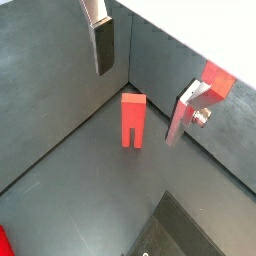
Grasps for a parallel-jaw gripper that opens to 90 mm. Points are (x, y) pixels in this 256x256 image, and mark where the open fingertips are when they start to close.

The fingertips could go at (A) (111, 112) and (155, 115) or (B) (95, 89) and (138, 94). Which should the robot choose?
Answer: A

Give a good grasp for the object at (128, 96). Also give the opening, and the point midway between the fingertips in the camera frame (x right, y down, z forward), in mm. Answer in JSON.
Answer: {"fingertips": [[109, 111], [157, 118]], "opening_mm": 84, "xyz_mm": [15, -19, 276]}

